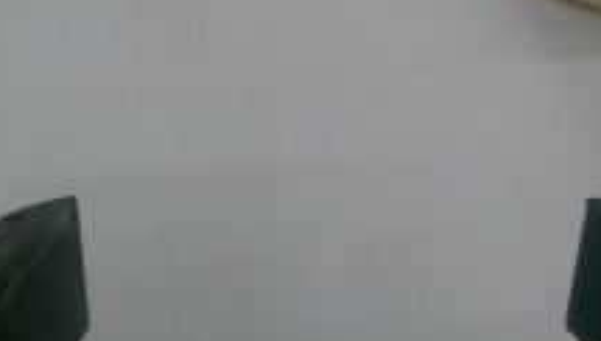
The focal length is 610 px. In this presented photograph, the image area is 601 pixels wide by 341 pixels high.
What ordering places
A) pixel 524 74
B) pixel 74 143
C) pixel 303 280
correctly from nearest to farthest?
pixel 303 280
pixel 74 143
pixel 524 74

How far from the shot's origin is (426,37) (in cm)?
26.1

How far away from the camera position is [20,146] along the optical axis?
0.193 m

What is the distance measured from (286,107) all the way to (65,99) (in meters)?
0.077

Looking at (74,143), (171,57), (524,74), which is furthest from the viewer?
(524,74)

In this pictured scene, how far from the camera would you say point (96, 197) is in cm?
18.4

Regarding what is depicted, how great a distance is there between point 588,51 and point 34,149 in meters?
0.227

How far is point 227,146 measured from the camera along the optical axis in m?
0.205

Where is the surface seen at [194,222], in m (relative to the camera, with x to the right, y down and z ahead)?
(-0.033, 0.016, 0.183)

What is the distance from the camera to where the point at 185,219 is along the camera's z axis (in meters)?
0.183

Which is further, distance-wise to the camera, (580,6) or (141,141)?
(580,6)

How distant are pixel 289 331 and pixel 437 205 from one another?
0.226ft

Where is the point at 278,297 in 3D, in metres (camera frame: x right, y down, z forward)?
(-0.007, 0.036, 0.171)

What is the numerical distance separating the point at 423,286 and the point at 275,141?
0.070 m

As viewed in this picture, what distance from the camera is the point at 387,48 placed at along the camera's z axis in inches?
9.94

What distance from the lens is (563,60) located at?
26.4 centimetres

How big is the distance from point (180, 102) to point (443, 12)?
12.7 cm

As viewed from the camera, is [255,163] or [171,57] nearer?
[255,163]

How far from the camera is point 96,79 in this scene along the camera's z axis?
0.713ft

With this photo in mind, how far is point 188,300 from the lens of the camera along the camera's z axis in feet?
0.543

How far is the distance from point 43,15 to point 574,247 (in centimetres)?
21.0

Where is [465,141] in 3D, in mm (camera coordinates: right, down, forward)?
(59, -10, 223)

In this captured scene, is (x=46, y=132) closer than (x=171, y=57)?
Yes
